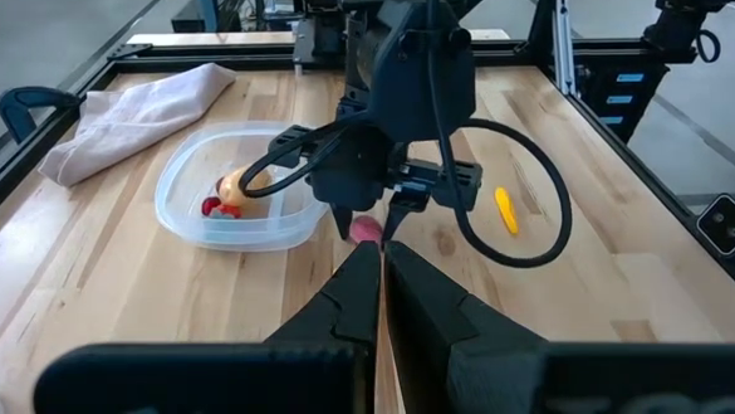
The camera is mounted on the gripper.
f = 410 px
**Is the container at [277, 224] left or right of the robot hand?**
To reach the container at [277, 224], the hand has to go left.

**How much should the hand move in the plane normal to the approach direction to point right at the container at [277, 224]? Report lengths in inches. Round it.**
The sideways and vertical offset from the gripper's axis to the container at [277, 224] is 3 in to the left and 4 in down.

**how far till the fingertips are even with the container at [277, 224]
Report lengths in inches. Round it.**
The forward offset of the container at [277, 224] from the gripper's fingertips along the gripper's pointing direction is 10 in.

